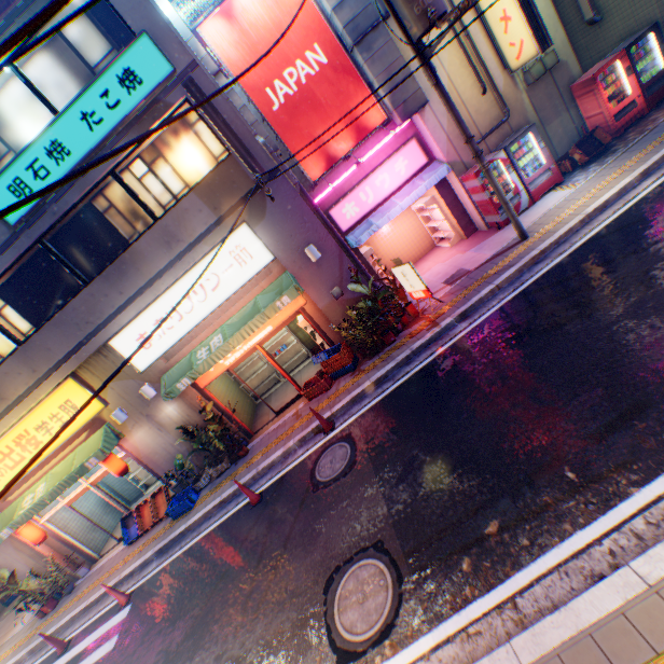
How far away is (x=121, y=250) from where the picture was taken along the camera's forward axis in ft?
33.0

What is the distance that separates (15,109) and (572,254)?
561 inches

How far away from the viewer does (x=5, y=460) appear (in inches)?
427

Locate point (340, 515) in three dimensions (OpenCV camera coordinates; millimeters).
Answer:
(150, 3531, 6565)

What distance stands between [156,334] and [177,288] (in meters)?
1.58

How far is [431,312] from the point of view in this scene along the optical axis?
10.2 m

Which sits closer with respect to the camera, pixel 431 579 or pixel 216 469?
pixel 431 579

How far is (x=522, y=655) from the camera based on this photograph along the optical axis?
3.26 metres

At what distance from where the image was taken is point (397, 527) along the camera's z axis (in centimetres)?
553

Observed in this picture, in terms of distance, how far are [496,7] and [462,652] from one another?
14.2m

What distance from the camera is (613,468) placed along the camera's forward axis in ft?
13.7

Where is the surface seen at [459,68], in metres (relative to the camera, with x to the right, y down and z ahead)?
(3.95, -8.16, 10.84)

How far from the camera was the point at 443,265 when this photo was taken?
40.9ft

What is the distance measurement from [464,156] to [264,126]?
21.6 ft

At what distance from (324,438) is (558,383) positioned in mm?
5581

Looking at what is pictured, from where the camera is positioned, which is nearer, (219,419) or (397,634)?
(397,634)

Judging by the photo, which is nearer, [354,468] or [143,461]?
[354,468]

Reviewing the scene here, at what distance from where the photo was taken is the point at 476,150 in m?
9.01

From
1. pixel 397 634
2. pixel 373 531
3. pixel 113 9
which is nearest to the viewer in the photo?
pixel 397 634

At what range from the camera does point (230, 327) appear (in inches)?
402

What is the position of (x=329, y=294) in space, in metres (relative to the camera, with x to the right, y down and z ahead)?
(-0.09, -1.12, 10.46)

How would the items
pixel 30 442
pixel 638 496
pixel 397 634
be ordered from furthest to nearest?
pixel 30 442 → pixel 397 634 → pixel 638 496

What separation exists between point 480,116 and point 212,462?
14.6 m
